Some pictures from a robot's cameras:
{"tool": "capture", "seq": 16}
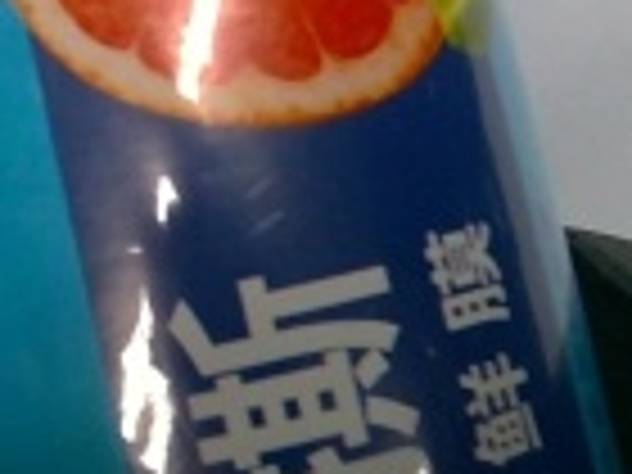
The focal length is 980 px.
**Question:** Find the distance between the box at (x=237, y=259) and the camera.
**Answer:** Looks like 2.1 inches.

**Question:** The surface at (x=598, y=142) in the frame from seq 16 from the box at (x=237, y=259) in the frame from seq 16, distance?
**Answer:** It comes to 3.4 inches.

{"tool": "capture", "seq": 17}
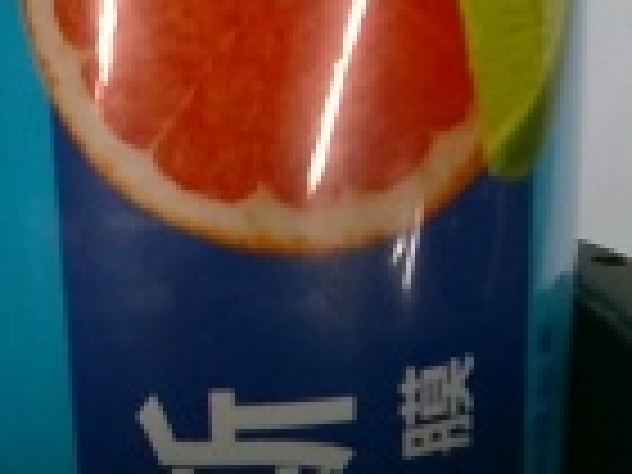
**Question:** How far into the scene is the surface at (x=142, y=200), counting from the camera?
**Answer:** The surface at (x=142, y=200) sits about 2.5 inches away.

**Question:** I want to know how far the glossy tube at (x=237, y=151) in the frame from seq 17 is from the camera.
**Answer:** Looks like 2.5 inches.

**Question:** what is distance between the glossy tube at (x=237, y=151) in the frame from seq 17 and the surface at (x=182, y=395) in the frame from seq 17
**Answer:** ~0.7 inches

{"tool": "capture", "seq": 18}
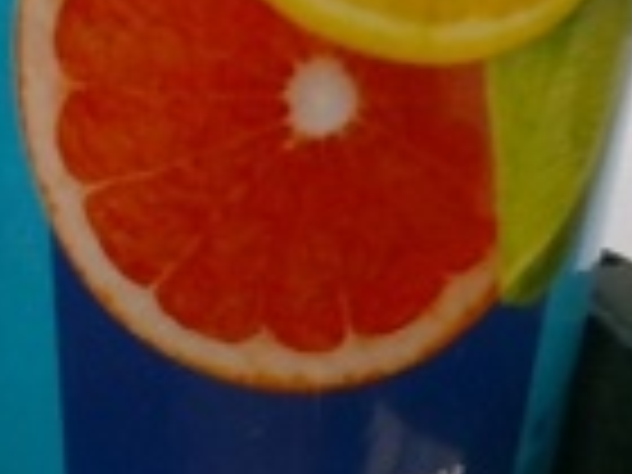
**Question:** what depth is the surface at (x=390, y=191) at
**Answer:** The depth is 2.4 inches.

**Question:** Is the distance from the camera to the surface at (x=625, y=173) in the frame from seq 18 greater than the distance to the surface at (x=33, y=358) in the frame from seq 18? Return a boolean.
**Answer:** true

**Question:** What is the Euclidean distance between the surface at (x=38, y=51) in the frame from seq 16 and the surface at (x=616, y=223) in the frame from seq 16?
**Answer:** Approximately 3.6 inches.

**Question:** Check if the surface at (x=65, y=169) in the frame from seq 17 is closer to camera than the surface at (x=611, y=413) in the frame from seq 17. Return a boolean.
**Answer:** true

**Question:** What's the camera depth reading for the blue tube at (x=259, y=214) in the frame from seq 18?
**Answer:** About 2.3 inches from the camera.

